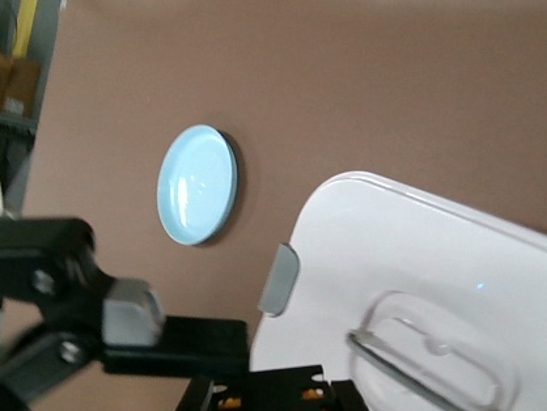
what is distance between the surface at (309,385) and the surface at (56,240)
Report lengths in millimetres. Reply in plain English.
Just about 110 millimeters.
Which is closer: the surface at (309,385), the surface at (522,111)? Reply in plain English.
The nearer one is the surface at (309,385).
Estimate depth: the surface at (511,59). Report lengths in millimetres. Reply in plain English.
I'd say 488 millimeters.
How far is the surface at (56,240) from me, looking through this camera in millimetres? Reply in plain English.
193 millimeters or so.
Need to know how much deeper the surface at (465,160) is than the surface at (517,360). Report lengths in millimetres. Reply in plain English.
My estimate is 201 millimeters.
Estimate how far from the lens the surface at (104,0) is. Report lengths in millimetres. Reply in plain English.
That's 1120 millimeters.
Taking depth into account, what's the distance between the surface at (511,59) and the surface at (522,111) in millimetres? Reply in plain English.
Estimated: 56 millimeters.
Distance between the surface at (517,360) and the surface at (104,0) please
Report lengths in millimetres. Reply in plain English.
Estimated: 1103 millimeters.
